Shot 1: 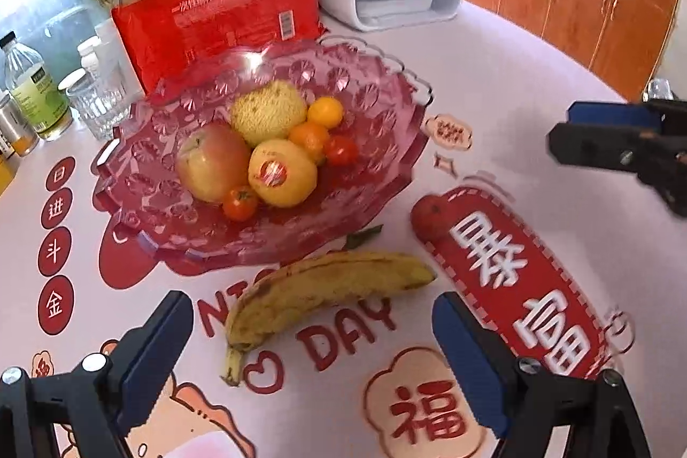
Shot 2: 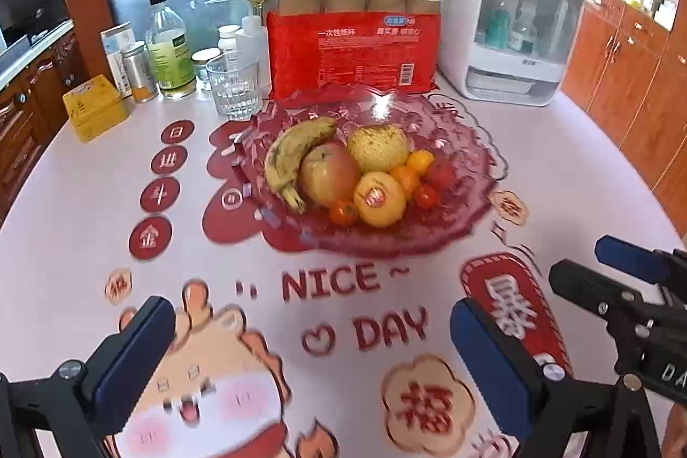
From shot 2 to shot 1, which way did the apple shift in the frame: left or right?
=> left
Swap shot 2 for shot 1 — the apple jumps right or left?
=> left
